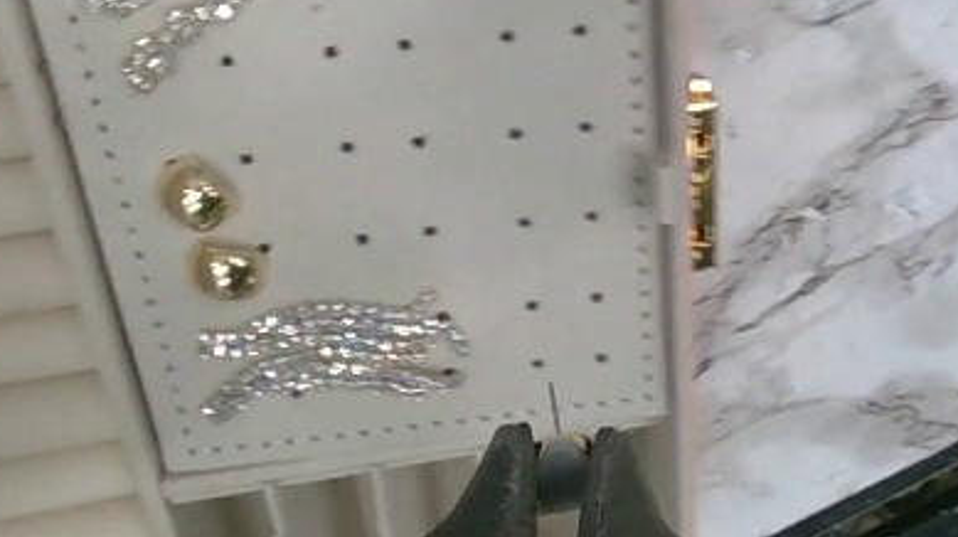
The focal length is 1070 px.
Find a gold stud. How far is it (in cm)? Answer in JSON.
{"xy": [195, 193], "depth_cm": 17.4}
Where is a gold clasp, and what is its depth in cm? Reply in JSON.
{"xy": [703, 104], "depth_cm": 19.0}
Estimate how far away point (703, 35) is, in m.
0.262
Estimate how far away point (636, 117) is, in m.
0.183
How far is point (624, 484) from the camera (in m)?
0.118
